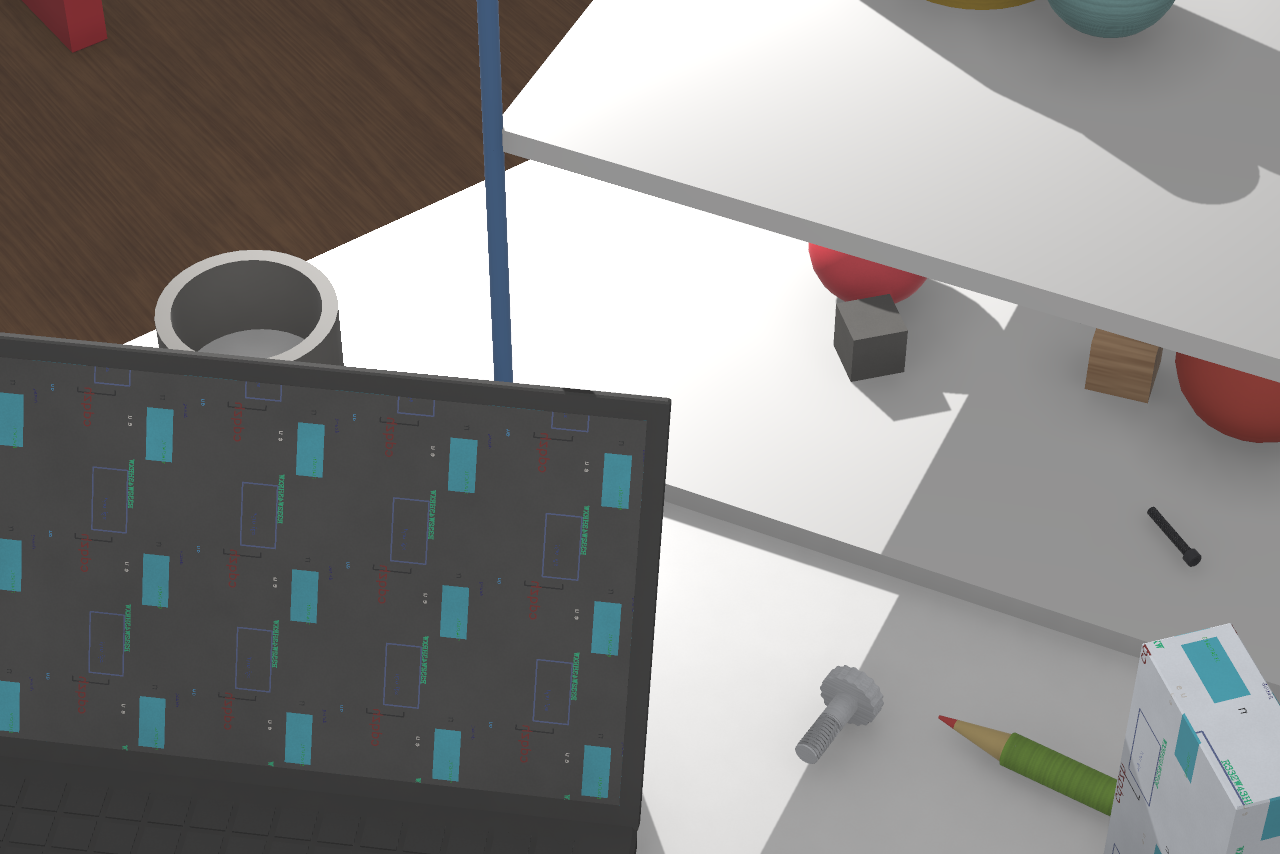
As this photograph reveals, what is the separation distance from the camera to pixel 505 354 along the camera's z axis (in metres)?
1.42

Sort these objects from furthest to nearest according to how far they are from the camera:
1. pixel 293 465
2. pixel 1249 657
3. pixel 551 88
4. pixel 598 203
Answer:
pixel 598 203 → pixel 551 88 → pixel 293 465 → pixel 1249 657

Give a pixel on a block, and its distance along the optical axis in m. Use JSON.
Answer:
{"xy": [870, 337], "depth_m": 1.469}

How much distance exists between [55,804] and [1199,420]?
0.59m

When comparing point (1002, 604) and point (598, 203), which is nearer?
point (1002, 604)

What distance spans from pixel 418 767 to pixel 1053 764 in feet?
0.93

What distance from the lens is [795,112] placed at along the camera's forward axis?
1.33 meters

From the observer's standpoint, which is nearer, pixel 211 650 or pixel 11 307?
pixel 211 650

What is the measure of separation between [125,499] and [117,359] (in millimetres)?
62

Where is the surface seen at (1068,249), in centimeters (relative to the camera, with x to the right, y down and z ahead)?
(18.5, -7.7, 126.7)

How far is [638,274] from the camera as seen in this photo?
1.55 metres

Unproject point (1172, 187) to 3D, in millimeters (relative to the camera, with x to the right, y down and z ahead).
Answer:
(235, -106, 1297)

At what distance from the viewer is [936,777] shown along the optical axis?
1.32 meters

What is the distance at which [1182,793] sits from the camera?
115.3 cm

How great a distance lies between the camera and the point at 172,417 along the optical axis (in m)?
1.26

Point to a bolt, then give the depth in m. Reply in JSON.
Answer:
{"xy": [1175, 538], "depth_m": 1.402}

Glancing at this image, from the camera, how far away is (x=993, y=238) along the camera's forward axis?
50.09 inches

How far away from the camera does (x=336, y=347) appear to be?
1.48 meters

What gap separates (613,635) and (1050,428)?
308 mm
